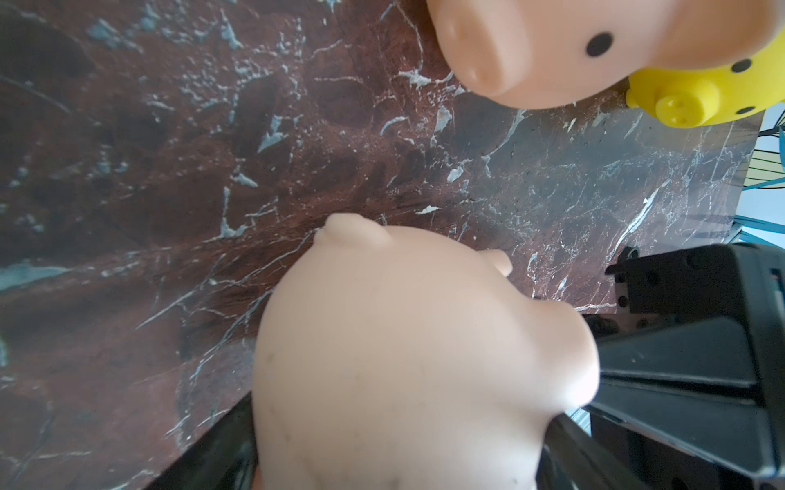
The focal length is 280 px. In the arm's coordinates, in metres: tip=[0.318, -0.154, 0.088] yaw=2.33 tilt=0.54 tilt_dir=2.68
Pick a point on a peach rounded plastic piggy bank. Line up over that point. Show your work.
Peach rounded plastic piggy bank: at (532, 53)
Where the gripper would land: (329, 306)
Offset right in the image ≈ 0.056 m
Offset up in the image ≈ 0.107 m
Image right, in the arm's axes = (cos(yaw), sin(yaw)) = (cos(2.33), sin(2.33)) = (-0.688, 0.725)
Image up, in the arm's axes = (-sin(yaw), cos(yaw)) = (-0.725, -0.688)
Move = offset right · image right + offset up · image up = 0.056 · (-0.688, 0.725) + 0.107 · (-0.725, -0.688) = (-0.116, -0.033) m
Goal = tip + move = (0.318, -0.154) + (-0.116, -0.033) = (0.202, -0.187) m
Distance to move = √((-0.116)² + (-0.033)²) = 0.121 m
Already lined up (within 0.02 m)? 0.121 ≥ 0.02, so no
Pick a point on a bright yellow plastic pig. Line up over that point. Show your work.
Bright yellow plastic pig: at (701, 97)
Where the gripper would land: (329, 306)
Offset right in the image ≈ 0.231 m
Offset up in the image ≈ 0.109 m
Image right, in the arm's axes = (cos(yaw), sin(yaw)) = (cos(2.33), sin(2.33)) = (-0.688, 0.725)
Image up, in the arm's axes = (-sin(yaw), cos(yaw)) = (-0.725, -0.688)
Move = offset right · image right + offset up · image up = 0.231 · (-0.688, 0.725) + 0.109 · (-0.725, -0.688) = (-0.238, 0.092) m
Goal = tip + move = (0.318, -0.154) + (-0.238, 0.092) = (0.080, -0.062) m
Distance to move = √((-0.238)² + 0.092²) = 0.255 m
Already lined up (within 0.02 m)? 0.255 ≥ 0.02, so no
